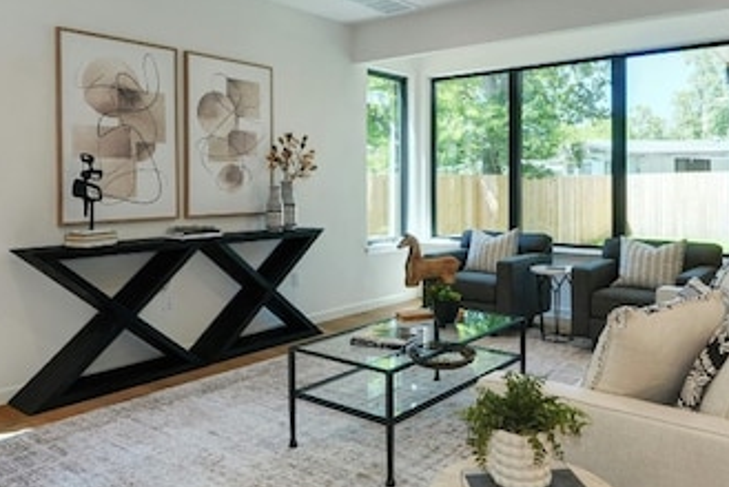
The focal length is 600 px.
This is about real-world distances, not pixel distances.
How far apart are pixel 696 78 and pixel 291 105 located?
11.4 feet

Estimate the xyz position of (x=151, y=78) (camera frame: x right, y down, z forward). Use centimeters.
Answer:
(-148, -117, 421)

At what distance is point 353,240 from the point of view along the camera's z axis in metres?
5.91

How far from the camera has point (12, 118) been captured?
142 inches

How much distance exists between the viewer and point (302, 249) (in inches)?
195

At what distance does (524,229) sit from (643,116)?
1.61m

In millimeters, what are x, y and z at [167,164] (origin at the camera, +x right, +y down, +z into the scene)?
(-1396, -581, 4359)

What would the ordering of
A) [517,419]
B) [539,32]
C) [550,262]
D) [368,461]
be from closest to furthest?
[517,419], [368,461], [539,32], [550,262]

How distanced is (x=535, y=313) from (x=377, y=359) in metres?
2.64

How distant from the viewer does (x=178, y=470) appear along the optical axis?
282cm

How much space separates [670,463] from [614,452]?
132 mm

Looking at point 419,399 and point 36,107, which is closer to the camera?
point 419,399

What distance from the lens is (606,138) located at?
17.8 feet

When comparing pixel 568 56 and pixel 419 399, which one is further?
pixel 568 56

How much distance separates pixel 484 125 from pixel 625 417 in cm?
514

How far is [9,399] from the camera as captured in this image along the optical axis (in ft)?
12.3

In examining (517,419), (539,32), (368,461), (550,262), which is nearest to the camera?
(517,419)

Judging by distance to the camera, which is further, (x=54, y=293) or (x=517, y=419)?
(x=54, y=293)

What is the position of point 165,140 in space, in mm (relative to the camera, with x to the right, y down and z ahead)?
(-1405, -751, 4322)

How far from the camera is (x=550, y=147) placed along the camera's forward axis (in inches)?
229

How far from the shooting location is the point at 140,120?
13.7 feet

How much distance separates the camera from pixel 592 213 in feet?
18.3

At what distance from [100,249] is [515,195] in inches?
158
